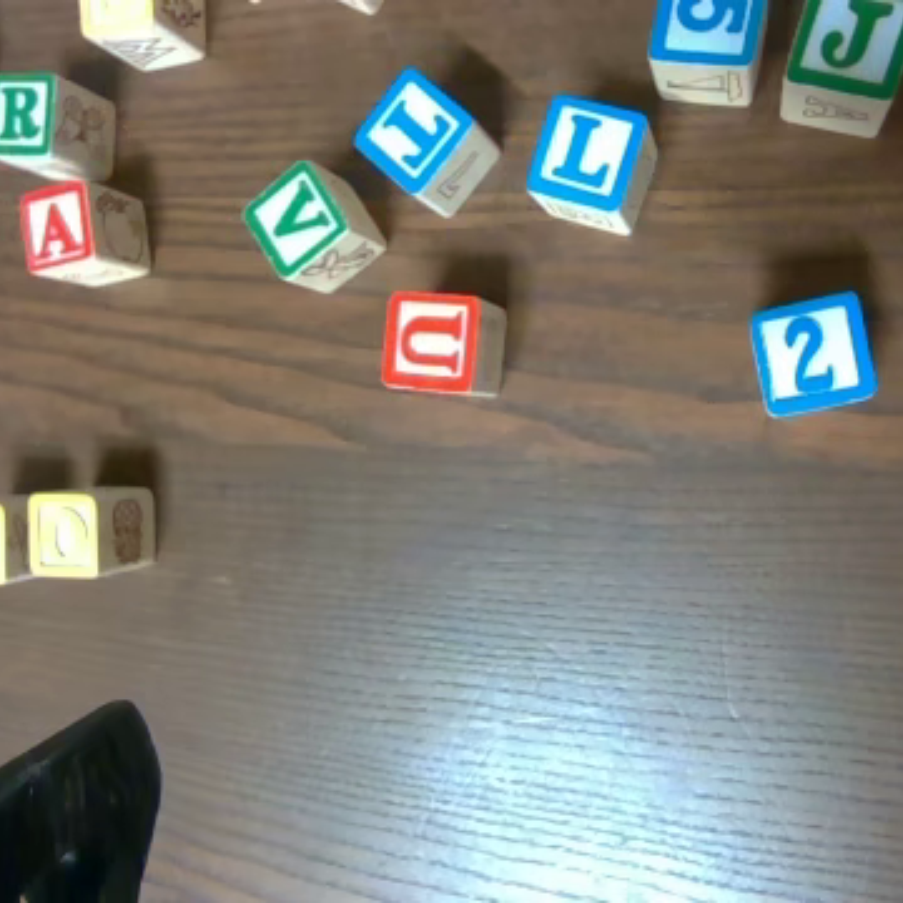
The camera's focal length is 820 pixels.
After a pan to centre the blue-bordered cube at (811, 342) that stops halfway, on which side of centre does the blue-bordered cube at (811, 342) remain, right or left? right
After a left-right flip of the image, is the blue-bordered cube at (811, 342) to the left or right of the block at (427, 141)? left
